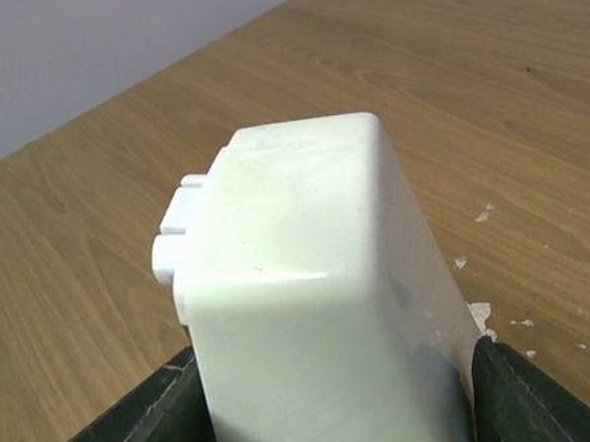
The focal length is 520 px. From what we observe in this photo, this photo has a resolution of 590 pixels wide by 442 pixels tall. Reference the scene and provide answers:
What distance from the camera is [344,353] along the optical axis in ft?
0.232

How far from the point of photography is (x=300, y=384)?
74mm

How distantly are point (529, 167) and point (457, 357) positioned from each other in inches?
11.13

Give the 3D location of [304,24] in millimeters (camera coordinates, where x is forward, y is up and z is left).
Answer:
(600, 230, -12)

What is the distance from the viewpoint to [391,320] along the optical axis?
0.070m

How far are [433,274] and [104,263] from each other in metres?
0.336

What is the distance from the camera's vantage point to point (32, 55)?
57.3 centimetres

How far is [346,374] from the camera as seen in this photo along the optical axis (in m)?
0.072

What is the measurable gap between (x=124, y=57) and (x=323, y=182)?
620mm

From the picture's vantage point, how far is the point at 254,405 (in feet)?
0.253

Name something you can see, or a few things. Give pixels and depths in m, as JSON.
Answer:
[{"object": "metronome", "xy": [318, 316], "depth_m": 0.068}]

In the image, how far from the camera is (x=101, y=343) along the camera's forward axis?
1.096 ft

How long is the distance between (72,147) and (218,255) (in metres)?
0.506

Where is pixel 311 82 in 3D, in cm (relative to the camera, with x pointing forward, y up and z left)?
(49.8, 13.4, -1.7)

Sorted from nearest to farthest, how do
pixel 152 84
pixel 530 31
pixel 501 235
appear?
pixel 501 235, pixel 530 31, pixel 152 84

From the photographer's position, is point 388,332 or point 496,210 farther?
point 496,210

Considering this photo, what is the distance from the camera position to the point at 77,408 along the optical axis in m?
0.305

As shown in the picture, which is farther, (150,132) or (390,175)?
(150,132)
